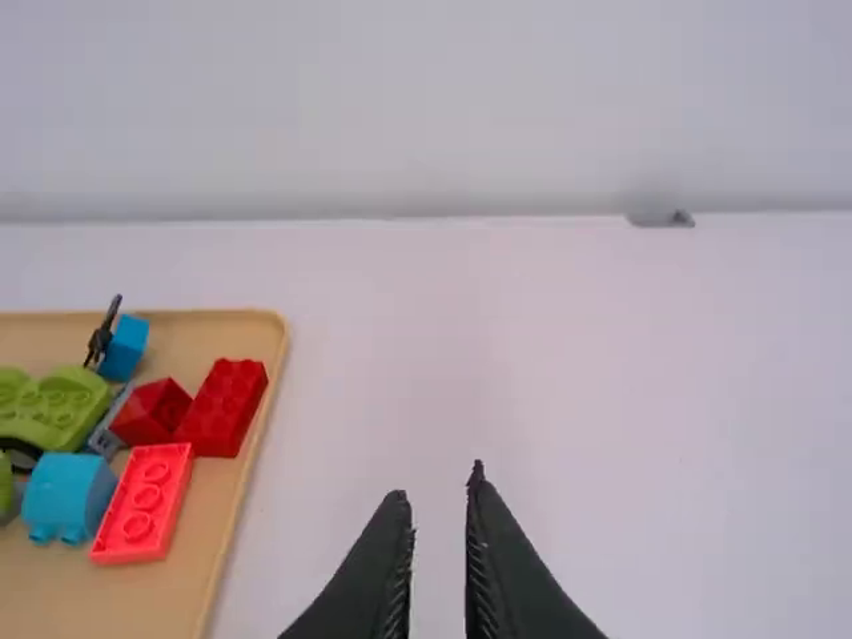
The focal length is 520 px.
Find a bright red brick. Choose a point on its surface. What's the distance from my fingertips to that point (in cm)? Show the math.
Where the fingertips would meet: pixel (440, 513), depth ≈ 9.5 cm
Bright red brick: pixel (143, 503), depth ≈ 26.0 cm
Forward = object depth − fingertip depth = 26.0 − 9.5 = 16.5 cm
Right of the fingertips ≈ -14.9 cm
Down from the fingertips ≈ 5.6 cm
Straight-line distance = √(forward² + right² + down²) = √(16.5² + (-14.9)² + 5.6²) = 22.9 cm
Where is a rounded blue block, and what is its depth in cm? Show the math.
Location: (60, 498)
Edges: (69, 453), (69, 545)
Span in the image = 545 − 453 = 92 px
Actual span ≈ 4.4 cm
Depth = focal length × actual span / span in the image = 520 × 4.4 / 92 = 24.9 cm
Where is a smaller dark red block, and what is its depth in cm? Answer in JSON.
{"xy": [151, 409], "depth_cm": 29.0}
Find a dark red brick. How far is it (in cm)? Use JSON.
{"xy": [224, 406], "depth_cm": 30.3}
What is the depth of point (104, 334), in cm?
33.6
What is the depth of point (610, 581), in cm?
24.6
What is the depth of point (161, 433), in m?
0.293
